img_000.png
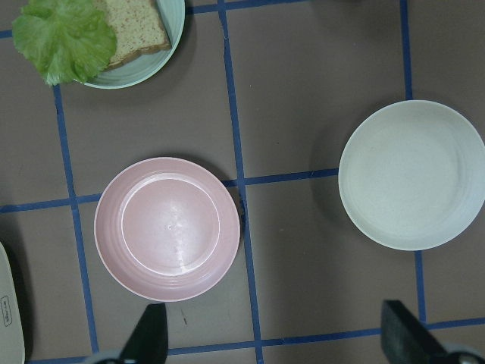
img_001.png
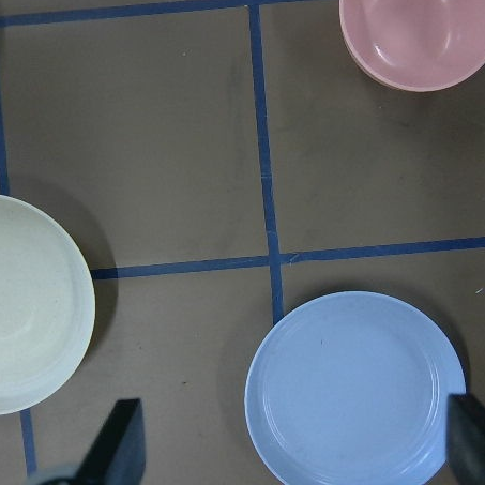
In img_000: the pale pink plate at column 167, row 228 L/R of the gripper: left
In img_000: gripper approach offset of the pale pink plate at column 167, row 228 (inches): 13
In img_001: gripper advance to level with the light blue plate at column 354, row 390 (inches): 12
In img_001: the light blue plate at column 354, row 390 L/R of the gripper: right
